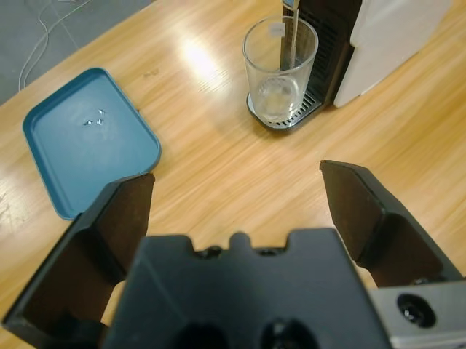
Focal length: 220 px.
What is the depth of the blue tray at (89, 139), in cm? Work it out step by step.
True span ≈ 17.2 cm
Opposite edges: (38, 170), (135, 109)
Apparent span = √((135 - 38)² + (170 - 109)²) = 115 px
Distance = focal length · true span / apparent span = 220 · 17.2 / 115 = 32.9 cm
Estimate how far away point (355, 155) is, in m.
0.275
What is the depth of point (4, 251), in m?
0.298
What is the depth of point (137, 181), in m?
0.102
